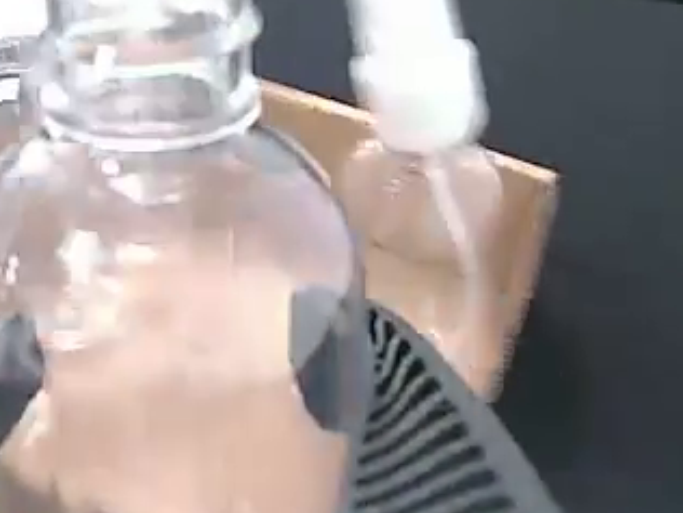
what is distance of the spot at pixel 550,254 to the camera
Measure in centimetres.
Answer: 33.4 centimetres
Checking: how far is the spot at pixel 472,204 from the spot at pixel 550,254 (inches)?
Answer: 3.8 inches
